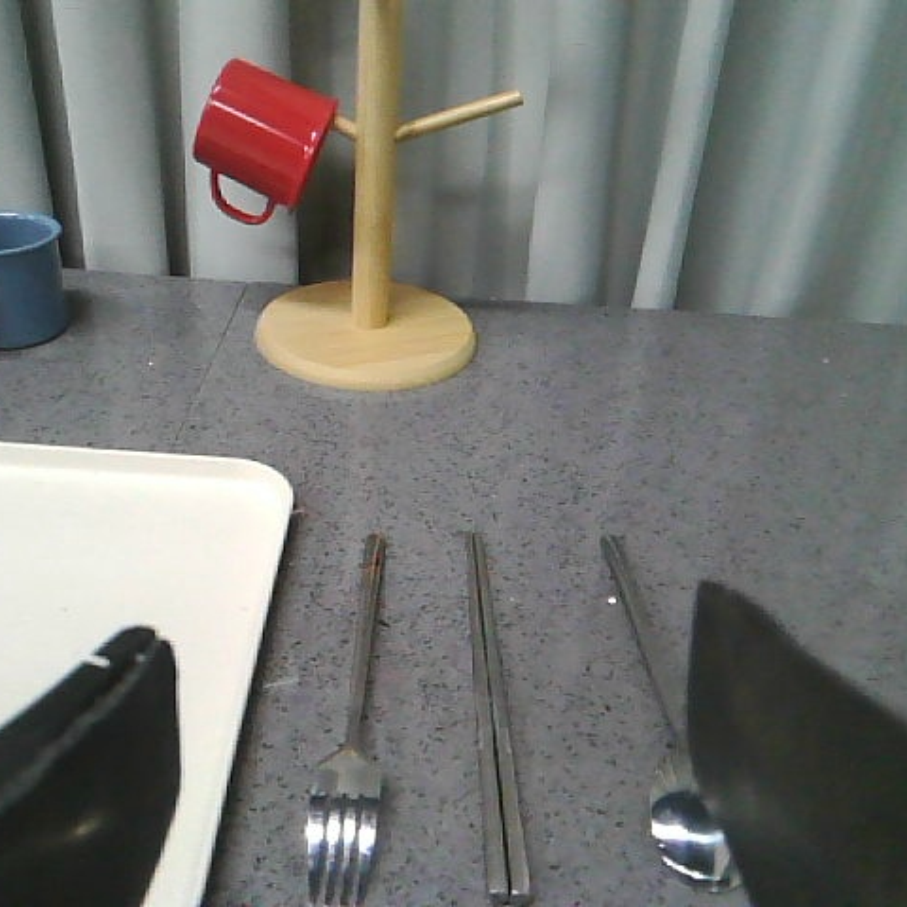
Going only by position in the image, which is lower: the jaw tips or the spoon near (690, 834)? The spoon near (690, 834) is lower in the image.
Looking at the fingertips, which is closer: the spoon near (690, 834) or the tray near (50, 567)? The answer is the spoon.
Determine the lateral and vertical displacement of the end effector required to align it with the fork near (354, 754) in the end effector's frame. It needs 2.9 cm to the left and 16.1 cm down.
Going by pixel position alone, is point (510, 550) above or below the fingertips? Point (510, 550) appears above the fingertips in the picture.
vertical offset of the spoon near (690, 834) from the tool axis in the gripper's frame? In the gripper's own frame, the vertical correction needed to align with the spoon near (690, 834) is 17.4 cm down.
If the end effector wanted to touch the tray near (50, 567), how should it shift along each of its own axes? The hand-frame displacement from the fingertips to the tray near (50, 567) is 17.1 cm to the left, 13.3 cm down and 27.1 cm forward.
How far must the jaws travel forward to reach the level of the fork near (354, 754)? I'd say 18.2 cm.
